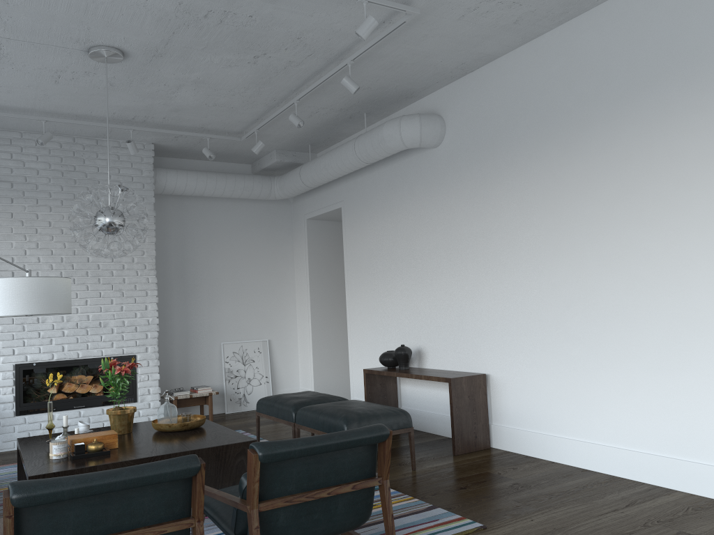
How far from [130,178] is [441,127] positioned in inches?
138

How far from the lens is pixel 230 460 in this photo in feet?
12.8

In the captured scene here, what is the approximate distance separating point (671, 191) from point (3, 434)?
20.4 feet

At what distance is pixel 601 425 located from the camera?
4280 mm

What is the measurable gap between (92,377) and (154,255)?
1455mm

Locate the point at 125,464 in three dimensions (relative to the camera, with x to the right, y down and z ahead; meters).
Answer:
(-1.34, 1.14, 3.57)

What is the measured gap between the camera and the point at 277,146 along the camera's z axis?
24.5 feet

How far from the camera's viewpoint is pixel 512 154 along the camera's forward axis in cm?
498

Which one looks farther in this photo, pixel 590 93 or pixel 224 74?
pixel 224 74

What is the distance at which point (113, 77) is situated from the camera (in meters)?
5.11

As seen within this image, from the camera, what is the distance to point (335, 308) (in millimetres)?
8289

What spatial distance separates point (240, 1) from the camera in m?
3.97

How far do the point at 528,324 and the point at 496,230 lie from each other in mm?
824

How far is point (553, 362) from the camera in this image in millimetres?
4638

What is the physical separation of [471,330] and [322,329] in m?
3.13

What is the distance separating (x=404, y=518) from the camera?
3.51 meters

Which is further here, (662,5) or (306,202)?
(306,202)

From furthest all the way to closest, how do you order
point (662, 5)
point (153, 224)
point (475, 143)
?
point (153, 224)
point (475, 143)
point (662, 5)

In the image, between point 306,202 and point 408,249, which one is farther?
point 306,202

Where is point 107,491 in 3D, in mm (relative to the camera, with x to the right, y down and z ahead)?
(-855, 767, 2116)

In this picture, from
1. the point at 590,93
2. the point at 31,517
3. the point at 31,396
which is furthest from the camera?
the point at 31,396

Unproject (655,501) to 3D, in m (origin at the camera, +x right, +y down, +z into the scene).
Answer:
(1.75, 1.37, 3.62)

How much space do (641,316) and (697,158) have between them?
1.04 meters
